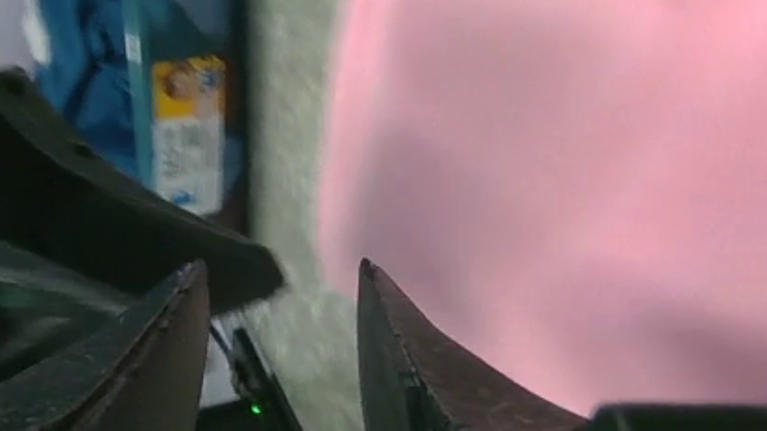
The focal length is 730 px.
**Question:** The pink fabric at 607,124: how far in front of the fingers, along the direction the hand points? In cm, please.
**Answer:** 4.5 cm along the approach axis.

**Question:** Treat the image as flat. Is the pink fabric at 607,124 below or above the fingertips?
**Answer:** The pink fabric at 607,124 appears above the fingertips in the image.

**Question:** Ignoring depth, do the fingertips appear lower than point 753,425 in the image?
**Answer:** No.

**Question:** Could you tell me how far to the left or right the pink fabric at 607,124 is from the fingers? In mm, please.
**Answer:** Around 78 mm to the right.

